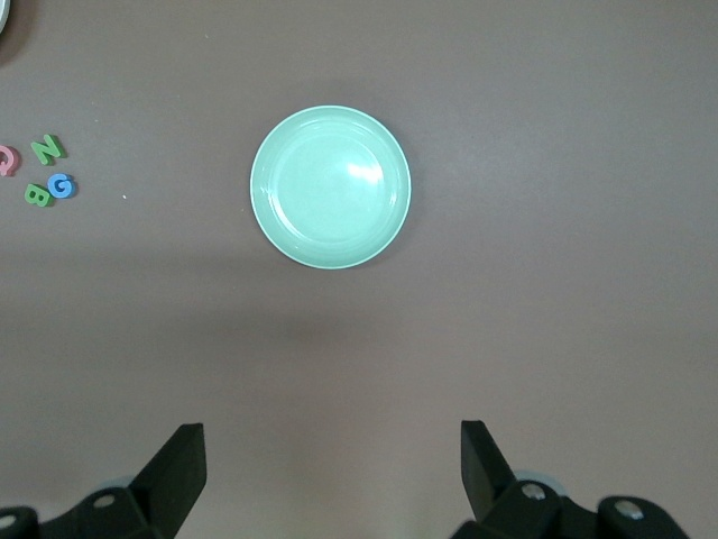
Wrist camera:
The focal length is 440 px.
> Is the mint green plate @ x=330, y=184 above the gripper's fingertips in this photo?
Yes.
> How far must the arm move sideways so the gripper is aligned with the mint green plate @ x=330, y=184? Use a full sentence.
The left/right displacement of the mint green plate relative to the tool tip is 2.5 centimeters left.
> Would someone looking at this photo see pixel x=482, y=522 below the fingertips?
Yes.
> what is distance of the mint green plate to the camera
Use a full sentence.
The picture puts the mint green plate at a depth of 55.4 centimeters.
